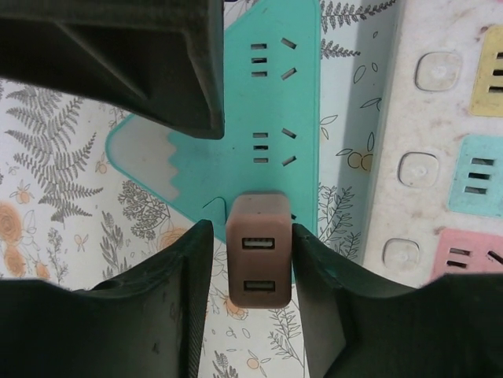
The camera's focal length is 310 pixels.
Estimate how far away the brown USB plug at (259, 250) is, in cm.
12.6
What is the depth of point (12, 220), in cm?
29.2
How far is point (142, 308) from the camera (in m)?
0.060
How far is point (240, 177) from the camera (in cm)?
16.1
